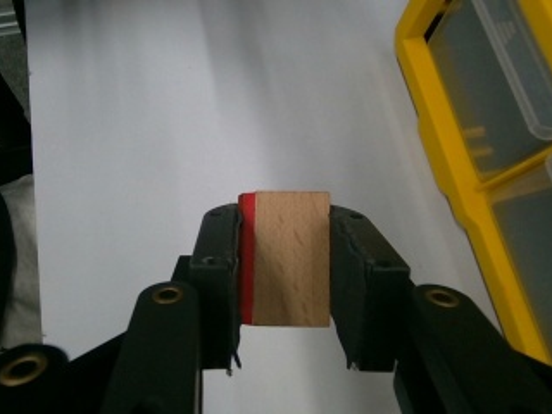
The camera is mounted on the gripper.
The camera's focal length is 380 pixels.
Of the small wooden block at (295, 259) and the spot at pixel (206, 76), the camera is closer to the small wooden block at (295, 259).
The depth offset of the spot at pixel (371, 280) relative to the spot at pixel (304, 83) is -228 millimetres.
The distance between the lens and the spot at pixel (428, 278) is 265 millimetres.
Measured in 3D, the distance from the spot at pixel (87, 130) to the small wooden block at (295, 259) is 252 millimetres.
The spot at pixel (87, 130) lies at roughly 273 millimetres from the camera.
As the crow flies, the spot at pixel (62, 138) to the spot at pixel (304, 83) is 190 millimetres.
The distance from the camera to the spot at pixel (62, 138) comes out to 270 millimetres.
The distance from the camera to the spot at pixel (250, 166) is 276 millimetres.
